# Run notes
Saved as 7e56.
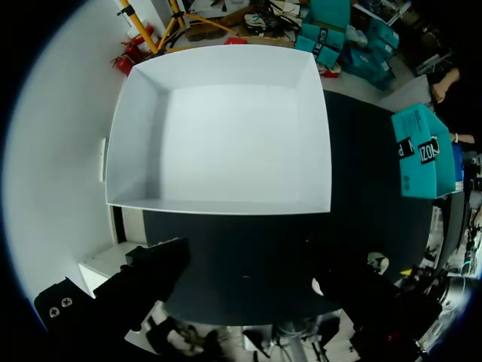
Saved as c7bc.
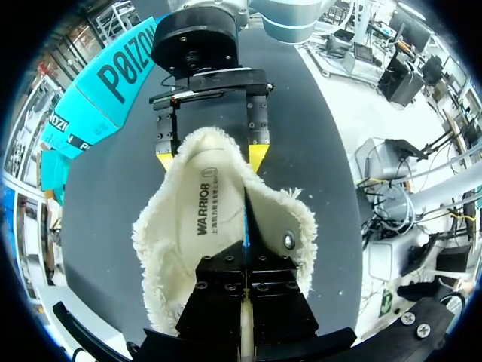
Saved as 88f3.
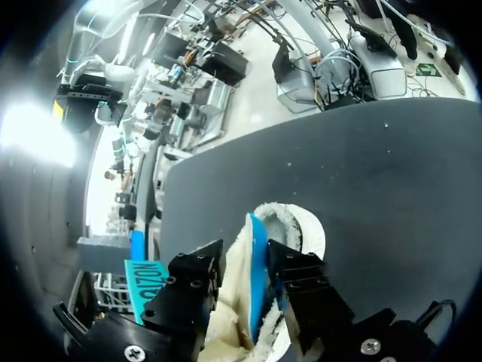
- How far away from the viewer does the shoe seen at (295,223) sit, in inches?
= 4.7
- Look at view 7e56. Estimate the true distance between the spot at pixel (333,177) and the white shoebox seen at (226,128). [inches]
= 11.0
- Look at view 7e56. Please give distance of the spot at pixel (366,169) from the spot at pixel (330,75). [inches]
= 44.9
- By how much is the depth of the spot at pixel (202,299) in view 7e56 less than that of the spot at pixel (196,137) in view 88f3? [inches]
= 71.9
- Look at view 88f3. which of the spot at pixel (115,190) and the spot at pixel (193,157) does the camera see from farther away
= spot at pixel (115,190)
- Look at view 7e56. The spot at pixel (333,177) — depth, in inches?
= 13.7
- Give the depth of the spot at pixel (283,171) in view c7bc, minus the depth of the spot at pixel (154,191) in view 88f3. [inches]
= -34.0
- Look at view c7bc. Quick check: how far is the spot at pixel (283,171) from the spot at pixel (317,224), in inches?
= 2.9
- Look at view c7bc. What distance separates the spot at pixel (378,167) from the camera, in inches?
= 24.3
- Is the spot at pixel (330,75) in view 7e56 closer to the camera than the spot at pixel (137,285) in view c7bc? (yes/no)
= no
